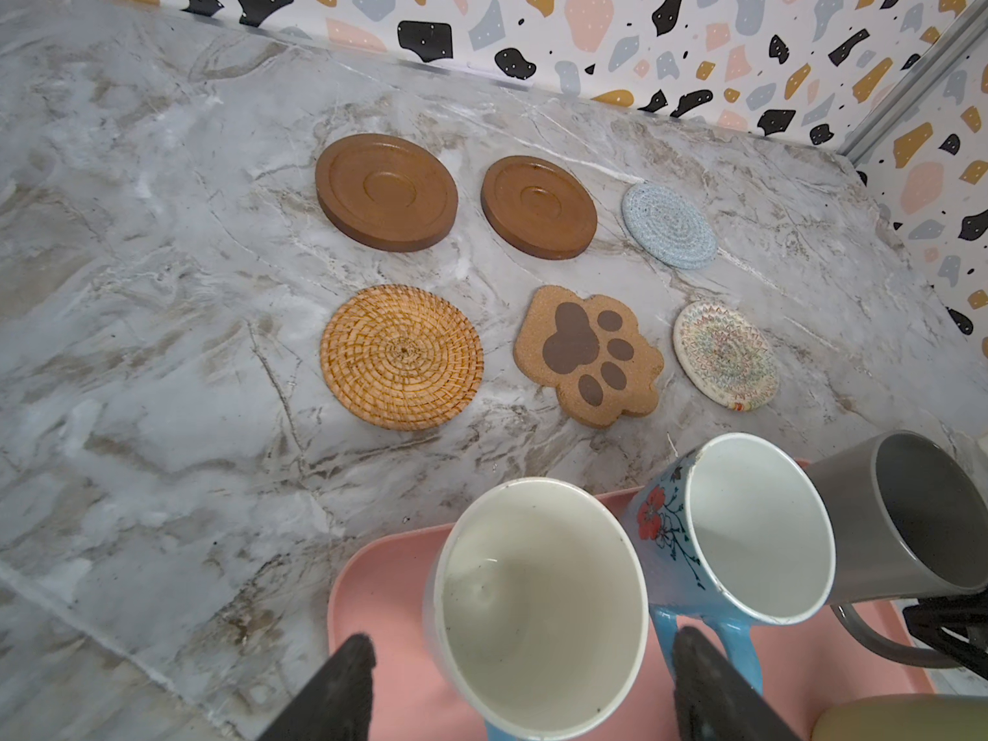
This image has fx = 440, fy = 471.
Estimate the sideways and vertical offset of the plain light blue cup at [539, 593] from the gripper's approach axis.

0.4 inches right, 4.1 inches down.

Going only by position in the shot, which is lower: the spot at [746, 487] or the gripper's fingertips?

The gripper's fingertips.

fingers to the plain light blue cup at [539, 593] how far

5.8 inches.

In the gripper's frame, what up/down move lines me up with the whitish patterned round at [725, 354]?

2.0 inches down.

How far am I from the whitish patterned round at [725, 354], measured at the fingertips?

14.1 inches.

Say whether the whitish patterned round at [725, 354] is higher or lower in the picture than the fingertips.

Higher.

